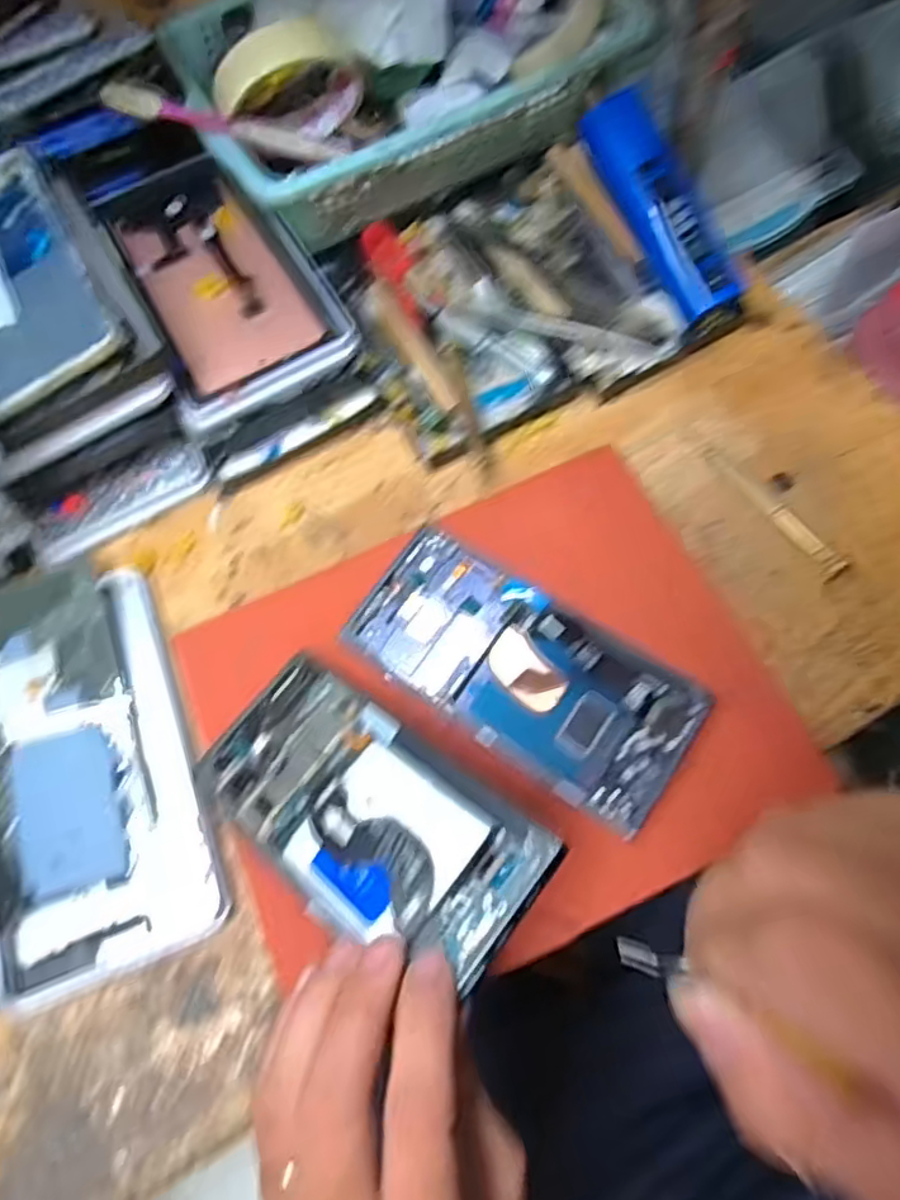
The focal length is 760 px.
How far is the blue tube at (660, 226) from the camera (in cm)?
42.6
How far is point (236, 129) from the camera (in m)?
0.433
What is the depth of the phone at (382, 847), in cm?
30.8
